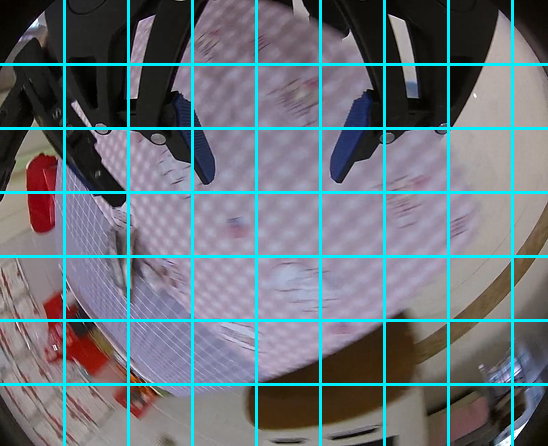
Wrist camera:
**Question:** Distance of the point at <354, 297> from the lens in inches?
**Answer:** 9.4 inches.

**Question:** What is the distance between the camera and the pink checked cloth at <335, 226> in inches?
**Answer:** 8.6 inches.

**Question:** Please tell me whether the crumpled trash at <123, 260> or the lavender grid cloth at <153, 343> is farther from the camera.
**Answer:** The lavender grid cloth.

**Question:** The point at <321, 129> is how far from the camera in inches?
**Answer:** 7.5 inches.

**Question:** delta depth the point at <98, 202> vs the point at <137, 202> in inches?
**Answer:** 1.8 inches.

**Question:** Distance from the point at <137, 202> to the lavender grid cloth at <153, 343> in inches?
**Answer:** 16.2 inches.

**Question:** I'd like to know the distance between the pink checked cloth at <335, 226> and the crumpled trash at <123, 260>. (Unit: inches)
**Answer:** 13.0 inches.

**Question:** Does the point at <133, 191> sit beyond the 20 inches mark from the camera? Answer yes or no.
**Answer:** No.

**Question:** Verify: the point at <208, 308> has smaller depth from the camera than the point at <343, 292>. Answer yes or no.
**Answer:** No.

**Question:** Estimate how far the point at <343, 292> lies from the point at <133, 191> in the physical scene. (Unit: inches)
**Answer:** 14.0 inches.

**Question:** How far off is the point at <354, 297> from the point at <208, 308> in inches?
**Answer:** 9.1 inches.

